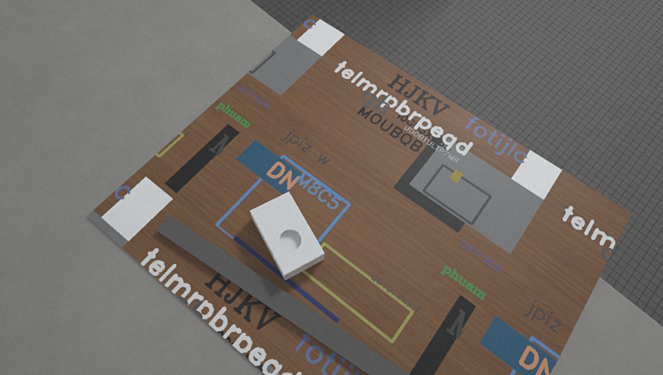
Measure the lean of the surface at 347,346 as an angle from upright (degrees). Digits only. 90
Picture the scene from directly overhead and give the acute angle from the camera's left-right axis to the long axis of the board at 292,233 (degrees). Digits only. 60
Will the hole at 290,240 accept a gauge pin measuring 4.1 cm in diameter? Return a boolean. False
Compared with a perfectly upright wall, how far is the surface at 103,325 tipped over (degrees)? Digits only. 90
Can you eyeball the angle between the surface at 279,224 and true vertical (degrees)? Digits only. 90
